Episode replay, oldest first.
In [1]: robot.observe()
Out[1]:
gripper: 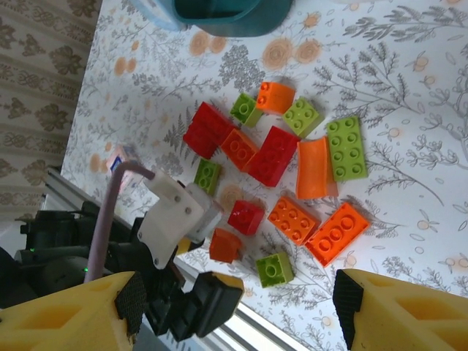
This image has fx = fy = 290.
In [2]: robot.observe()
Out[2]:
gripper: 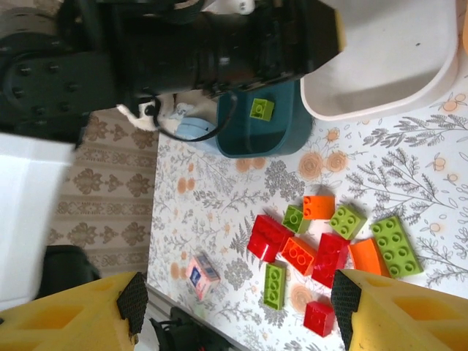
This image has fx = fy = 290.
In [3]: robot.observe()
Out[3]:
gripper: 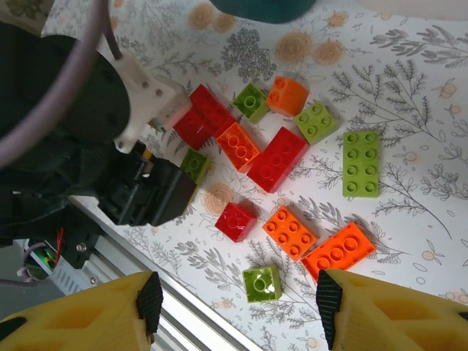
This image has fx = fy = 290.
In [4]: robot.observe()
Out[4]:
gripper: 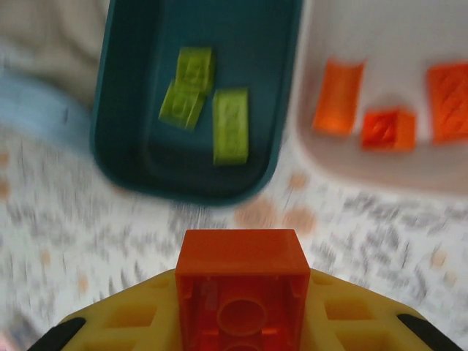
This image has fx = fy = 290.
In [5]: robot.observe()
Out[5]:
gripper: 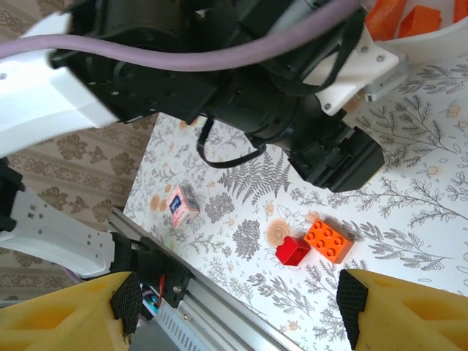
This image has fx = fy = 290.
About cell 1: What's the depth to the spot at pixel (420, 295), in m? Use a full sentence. The distance from the camera to the spot at pixel (420, 295) is 0.071m.
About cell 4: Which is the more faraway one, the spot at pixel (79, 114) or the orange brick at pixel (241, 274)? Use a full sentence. Between the orange brick at pixel (241, 274) and the spot at pixel (79, 114), the one that lies farther from the camera is the spot at pixel (79, 114).
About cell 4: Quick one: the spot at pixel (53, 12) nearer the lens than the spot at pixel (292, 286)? no
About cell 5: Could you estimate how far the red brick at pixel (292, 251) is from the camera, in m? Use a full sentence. The red brick at pixel (292, 251) sits 0.349m from the camera.
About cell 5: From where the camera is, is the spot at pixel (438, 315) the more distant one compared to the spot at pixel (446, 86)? no
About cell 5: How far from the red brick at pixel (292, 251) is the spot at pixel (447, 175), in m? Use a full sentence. distance from the spot at pixel (447, 175) to the red brick at pixel (292, 251) is roughly 0.184m
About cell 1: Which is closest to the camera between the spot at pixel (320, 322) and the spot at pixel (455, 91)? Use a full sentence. Comparing the spot at pixel (320, 322) and the spot at pixel (455, 91), the smaller distance from the camera belongs to the spot at pixel (455, 91).
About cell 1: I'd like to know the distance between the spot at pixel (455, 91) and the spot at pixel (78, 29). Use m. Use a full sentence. In the real scene, the spot at pixel (455, 91) and the spot at pixel (78, 29) are separated by 0.769m, point to point.
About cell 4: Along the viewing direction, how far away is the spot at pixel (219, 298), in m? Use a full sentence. The distance between the lens and the spot at pixel (219, 298) is 0.072m.
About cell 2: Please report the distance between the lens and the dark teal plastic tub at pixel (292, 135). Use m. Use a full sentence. Seen from the camera, the dark teal plastic tub at pixel (292, 135) lies at a depth of 0.383m.
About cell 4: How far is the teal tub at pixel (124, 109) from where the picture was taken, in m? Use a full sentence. Measured from the camera, the teal tub at pixel (124, 109) is 0.272m away.
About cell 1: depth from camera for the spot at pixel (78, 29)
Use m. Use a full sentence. By my estimate, the spot at pixel (78, 29) is 0.678m from the camera.
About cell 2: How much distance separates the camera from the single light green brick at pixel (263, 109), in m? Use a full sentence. Along the camera's viewing axis, the single light green brick at pixel (263, 109) is 0.473m out.
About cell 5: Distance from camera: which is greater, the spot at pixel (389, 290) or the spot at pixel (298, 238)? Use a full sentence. From the camera's viewpoint, the farther of the spot at pixel (389, 290) and the spot at pixel (298, 238) is the spot at pixel (298, 238).
